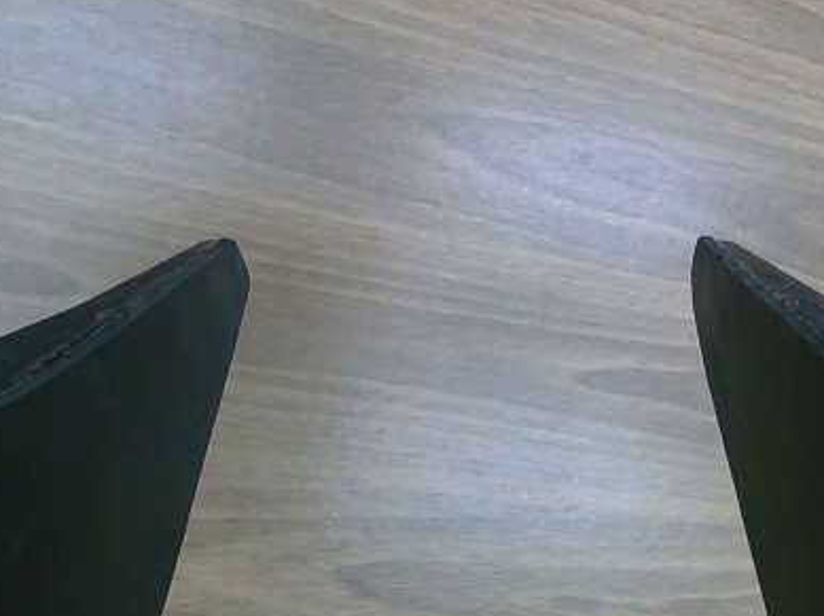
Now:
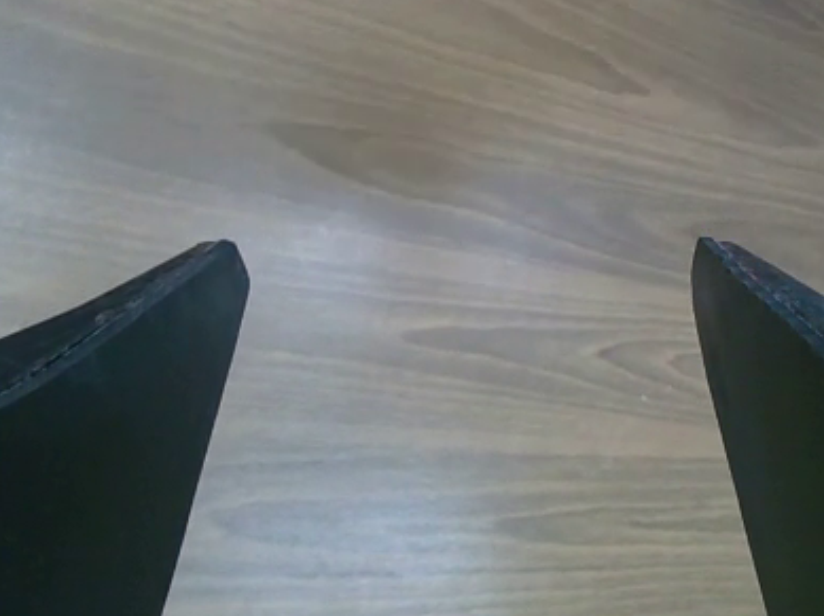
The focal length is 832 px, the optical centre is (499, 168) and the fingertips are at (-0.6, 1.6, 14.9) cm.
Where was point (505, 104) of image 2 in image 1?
[721, 92]
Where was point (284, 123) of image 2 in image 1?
[445, 114]
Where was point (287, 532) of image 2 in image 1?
[423, 596]
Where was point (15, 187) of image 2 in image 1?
[131, 187]
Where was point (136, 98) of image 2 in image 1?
[271, 82]
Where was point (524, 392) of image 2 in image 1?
[717, 451]
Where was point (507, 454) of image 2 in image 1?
[691, 523]
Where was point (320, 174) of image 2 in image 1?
[486, 178]
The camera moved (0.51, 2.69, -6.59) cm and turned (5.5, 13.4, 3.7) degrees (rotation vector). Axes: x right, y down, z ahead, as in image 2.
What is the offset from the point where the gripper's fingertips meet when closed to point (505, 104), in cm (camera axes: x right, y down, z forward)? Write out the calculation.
In image 1: (721, 92)
Lens distortion: small
With the camera's turn undone = (721, 92) rotated by (-5.5, -13.4, -3.7) degrees = (518, 166)
Parallax in y = 166 − 104 = 62 px
Pixels from centre = 166 − 168 = -2 px
Depth = (focal length × move down − pixels from centre × move ahead) ÷ parallax = (832 × 2.69 − (-2) × (-6.59)) ÷ 62 = (2238.08 − 13.18) ÷ 62 = 2224.9 ÷ 62 = 35.9 cm
Right of the camera = (x − centre x) × depth ÷ focal length = (505 − 499) × 35.9 ÷ 832 = 0.3 cm
Down from the camera = (y − centre y) × depth ÷ focal length = (104 − 168) × 35.9 ÷ 832 = -2.8 cm
From the fingertips = (right, down, depth) − fingertips = (0.3, -2.8, 35.9) − (-0.6, 1.6, 14.9) = (0.9, -4.4, 21.0) cm
Between the fingers? no
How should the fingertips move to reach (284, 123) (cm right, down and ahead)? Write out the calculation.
In image 1: (445, 114)
Lens distortion: small
With the camera's turn undone = (445, 114) rotated by (-5.5, -13.4, -3.7) degrees = (242, 204)
Parallax in y = 204 − 123 = 81 px
Pixels from centre = 204 − 168 = 36 px
Depth = (focal length × move down − pixels from centre × move ahead) ÷ parallax = (832 × 2.69 − 36 × (-6.59)) ÷ 81 = (2238.08 − (-237.24)) ÷ 81 = 2475.32 ÷ 81 = 30.6 cm
Right of the camera = (x − centre x) × depth ÷ focal length = (284 − 499) × 30.6 ÷ 832 = -7.9 cm
Down from the camera = (y − centre y) × depth ÷ focal length = (123 − 168) × 30.6 ÷ 832 = -1.7 cm
From the fingertips = (right, down, depth) − fingertips = (-7.9, -1.7, 30.6) − (-0.6, 1.6, 14.9) = (-7.3, -3.3, 15.7) cm
Between the fingers? no
